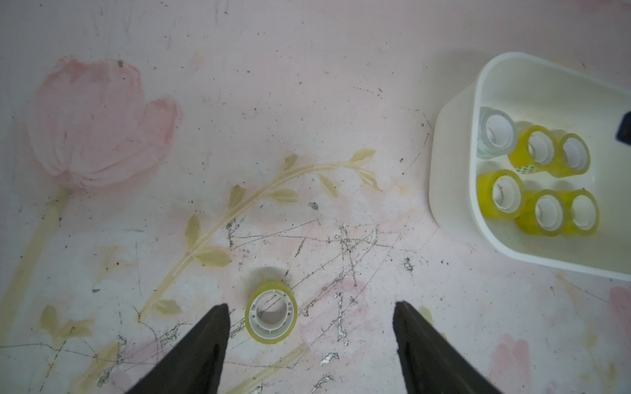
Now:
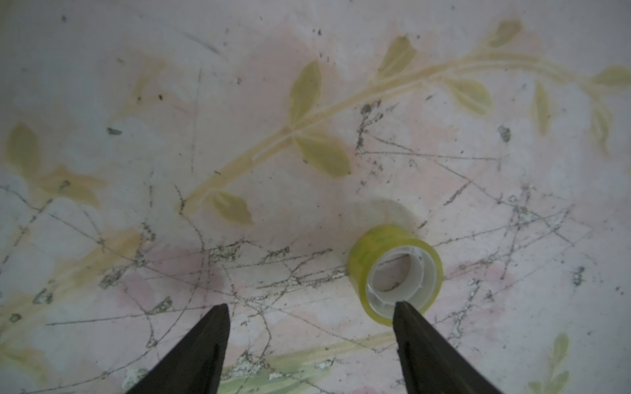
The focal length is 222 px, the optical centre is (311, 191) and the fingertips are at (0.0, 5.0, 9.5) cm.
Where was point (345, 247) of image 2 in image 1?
[243, 304]
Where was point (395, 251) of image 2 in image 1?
[264, 296]
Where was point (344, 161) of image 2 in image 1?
[225, 256]
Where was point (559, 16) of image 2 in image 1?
[315, 143]
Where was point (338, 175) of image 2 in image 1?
[224, 265]
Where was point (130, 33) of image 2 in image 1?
[98, 240]
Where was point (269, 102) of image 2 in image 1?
[175, 243]
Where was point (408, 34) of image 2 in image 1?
[238, 183]
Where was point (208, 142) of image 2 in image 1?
[147, 276]
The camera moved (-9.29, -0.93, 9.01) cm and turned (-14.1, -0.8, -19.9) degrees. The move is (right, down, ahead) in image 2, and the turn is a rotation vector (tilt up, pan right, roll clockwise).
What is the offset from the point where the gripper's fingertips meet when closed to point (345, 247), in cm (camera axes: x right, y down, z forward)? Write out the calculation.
Same point in image 1: (243, 304)
Lens distortion: small
With the camera's turn undone = (243, 304) rotated by (14.1, 0.8, 19.9) degrees = (228, 216)
Disparity in x = 228 - 345 = -117 px
Pixels from centre = 228 - 311 = -83 px
Depth = (focal length * move right - pixels from centre * move ahead) / disparity = (222 * (-9.29) - (-83) * 9.01) / (-117) = (-2062.38 - (-747.83)) / (-117) = -1314.55 / (-117) = 11.2 cm
Right of the camera ~ 1.7 cm
Down from the camera ~ 2.6 cm
Offset = (right, down, depth) - fingertips = (1.7, 2.6, 11.2) - (0.0, 5.0, 9.5) = (1.7, -2.4, 1.7) cm
Would the fingertips close on that exact spot? no
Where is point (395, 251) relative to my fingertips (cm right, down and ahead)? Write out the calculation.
Same point in image 1: (264, 296)
Lens distortion: small
With the camera's turn undone = (264, 296) rotated by (14.1, 0.8, 19.9) degrees = (249, 216)
Disparity in x = 249 - 395 = -146 px
Pixels from centre = 249 - 311 = -62 px
Depth = (focal length * move right - pixels from centre * move ahead) / disparity = (222 * (-9.29) - (-62) * 9.01) / (-146) = (-2062.38 - (-558.62)) / (-146) = -1503.76 / (-146) = 10.3 cm
Right of the camera ~ 3.9 cm
Down from the camera ~ 2.6 cm
Offset = (right, down, depth) - fingertips = (3.9, 2.6, 10.3) - (0.0, 5.0, 9.5) = (3.9, -2.4, 0.8) cm
Would the fingertips close on that exact spot? no
